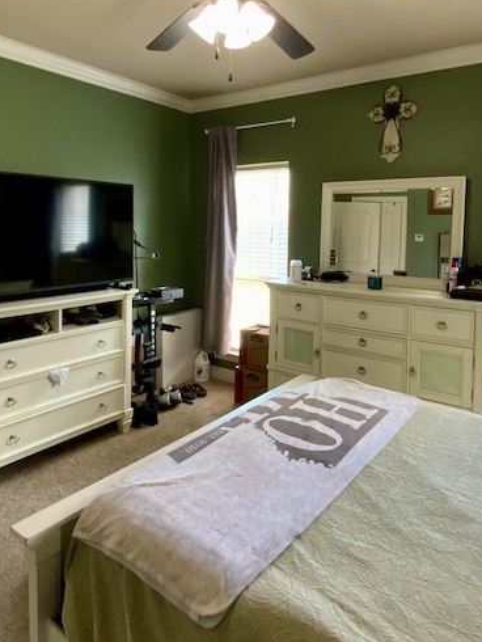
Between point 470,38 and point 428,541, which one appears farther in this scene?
point 470,38

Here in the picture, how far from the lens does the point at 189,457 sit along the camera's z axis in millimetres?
1512

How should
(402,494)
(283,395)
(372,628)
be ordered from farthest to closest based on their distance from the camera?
(283,395) > (402,494) > (372,628)

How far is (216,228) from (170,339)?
1.05m

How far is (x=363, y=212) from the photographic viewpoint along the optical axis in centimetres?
320

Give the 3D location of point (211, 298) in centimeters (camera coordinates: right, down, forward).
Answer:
(-25, -25, 403)

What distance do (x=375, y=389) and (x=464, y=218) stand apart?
1522mm

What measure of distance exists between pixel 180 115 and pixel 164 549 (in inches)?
147

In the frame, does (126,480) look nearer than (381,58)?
Yes

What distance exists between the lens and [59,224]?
283 cm

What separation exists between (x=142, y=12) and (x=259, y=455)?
2.27 metres

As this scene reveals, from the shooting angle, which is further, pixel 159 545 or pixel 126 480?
pixel 126 480

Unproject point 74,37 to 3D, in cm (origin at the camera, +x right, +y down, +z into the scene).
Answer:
(-104, -177, 255)

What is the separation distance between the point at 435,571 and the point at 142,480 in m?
0.78

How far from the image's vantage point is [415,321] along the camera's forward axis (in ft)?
8.97

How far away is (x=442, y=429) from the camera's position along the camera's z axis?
175 centimetres

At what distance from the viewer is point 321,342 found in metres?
3.11

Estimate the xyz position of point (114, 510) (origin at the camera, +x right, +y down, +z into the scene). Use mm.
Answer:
(-318, 464, 1248)

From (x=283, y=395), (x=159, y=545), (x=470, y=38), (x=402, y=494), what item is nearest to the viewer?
(x=159, y=545)

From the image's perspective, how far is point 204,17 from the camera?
159 cm

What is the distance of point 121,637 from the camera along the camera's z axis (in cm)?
120

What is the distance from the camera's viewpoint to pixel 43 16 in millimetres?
2279

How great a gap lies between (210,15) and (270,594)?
72.1 inches
